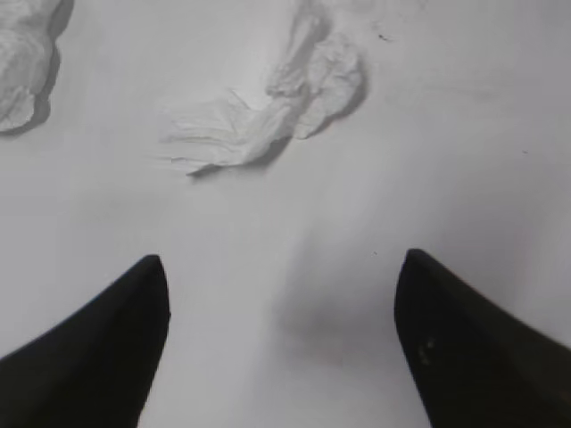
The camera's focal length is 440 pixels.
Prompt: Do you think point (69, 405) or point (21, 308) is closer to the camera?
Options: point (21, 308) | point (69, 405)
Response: point (69, 405)

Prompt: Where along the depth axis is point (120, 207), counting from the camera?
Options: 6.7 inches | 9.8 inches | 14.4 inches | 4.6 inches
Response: 9.8 inches

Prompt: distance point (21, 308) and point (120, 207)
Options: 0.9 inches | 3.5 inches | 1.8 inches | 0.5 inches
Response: 3.5 inches

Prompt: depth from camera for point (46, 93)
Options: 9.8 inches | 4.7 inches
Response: 9.8 inches

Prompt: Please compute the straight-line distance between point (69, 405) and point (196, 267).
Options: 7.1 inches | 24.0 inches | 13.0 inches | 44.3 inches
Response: 7.1 inches

